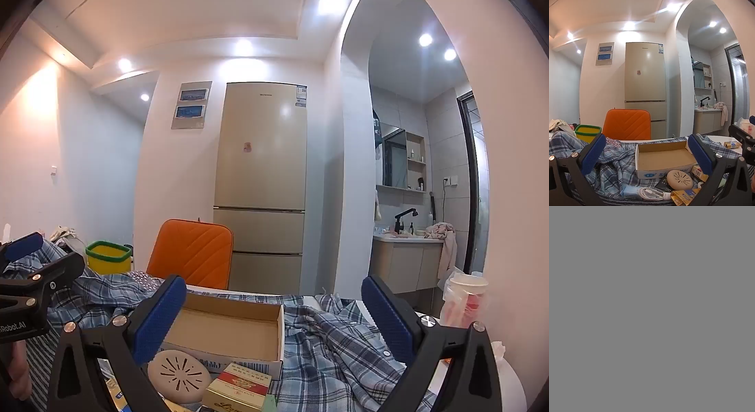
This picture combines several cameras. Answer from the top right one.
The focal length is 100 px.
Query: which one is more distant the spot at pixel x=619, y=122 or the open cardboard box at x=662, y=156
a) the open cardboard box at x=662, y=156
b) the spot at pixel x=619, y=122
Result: b) the spot at pixel x=619, y=122
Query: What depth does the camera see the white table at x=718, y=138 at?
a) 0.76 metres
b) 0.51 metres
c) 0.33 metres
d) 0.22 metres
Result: b) 0.51 metres
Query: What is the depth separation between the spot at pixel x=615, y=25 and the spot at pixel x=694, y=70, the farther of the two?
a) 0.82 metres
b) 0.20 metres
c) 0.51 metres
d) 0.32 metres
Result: c) 0.51 metres
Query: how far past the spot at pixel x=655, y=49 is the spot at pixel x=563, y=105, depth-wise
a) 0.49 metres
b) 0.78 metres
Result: b) 0.78 metres
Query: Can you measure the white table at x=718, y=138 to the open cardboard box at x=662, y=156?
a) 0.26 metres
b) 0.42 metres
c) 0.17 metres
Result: b) 0.42 metres
